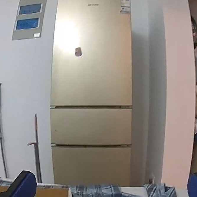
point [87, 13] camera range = 1.16 m
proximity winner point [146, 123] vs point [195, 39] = point [195, 39]
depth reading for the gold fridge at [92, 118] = 1.13 m
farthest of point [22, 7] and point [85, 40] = point [22, 7]
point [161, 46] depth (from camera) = 1.31 m
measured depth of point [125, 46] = 1.15 m
